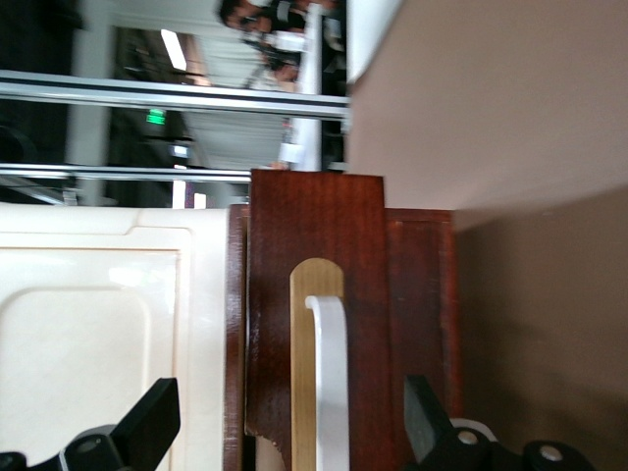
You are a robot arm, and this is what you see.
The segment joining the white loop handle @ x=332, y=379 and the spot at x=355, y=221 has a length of 10.2 centimeters.
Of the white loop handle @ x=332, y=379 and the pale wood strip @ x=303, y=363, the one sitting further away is the pale wood strip.
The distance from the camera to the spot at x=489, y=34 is 29.1 centimeters.
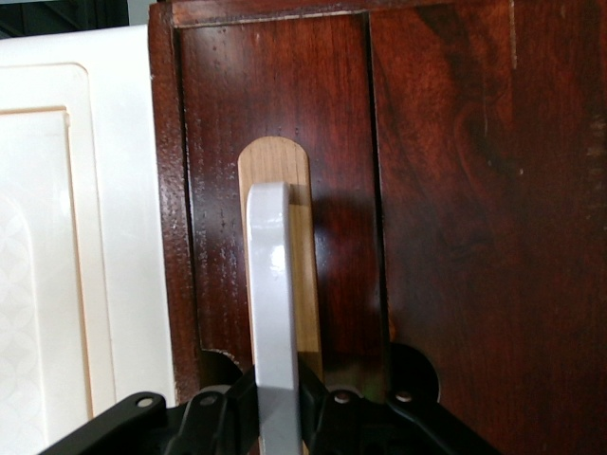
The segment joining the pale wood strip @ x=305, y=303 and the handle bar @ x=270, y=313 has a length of 3.0 centimeters.
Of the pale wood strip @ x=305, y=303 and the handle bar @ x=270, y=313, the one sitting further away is the pale wood strip.
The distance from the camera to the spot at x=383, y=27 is 14.7 centimeters.
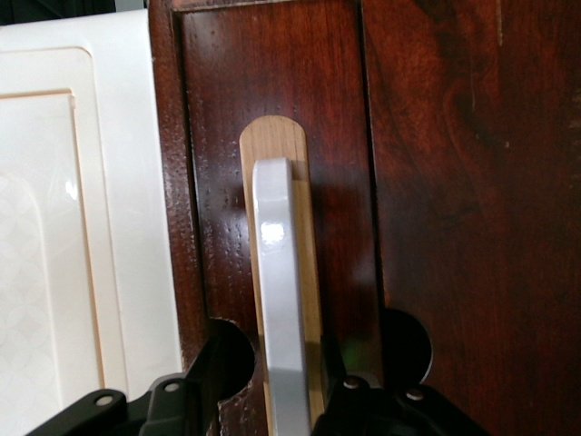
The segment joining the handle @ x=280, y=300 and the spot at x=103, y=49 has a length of 13.7 centimeters.
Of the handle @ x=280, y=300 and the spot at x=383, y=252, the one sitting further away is the spot at x=383, y=252.
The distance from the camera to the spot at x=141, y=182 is 16.2 centimeters.
